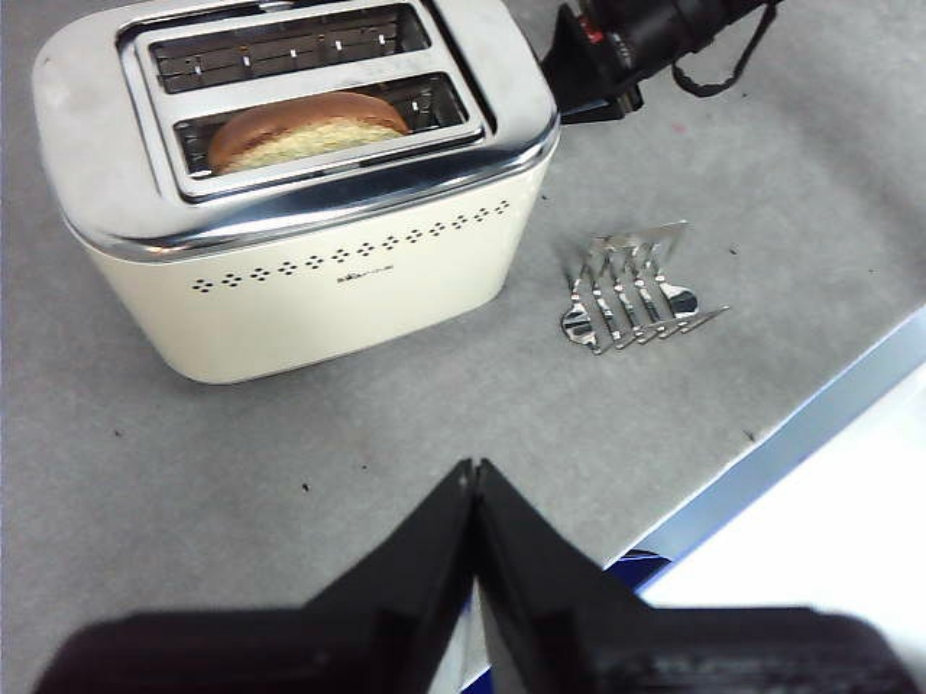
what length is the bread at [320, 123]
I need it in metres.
0.091m
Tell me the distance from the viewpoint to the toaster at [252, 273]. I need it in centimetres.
31.6cm
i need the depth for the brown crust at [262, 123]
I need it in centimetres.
31.3cm
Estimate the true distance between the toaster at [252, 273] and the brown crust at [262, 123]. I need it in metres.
0.071m
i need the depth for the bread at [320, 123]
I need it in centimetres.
31.9cm
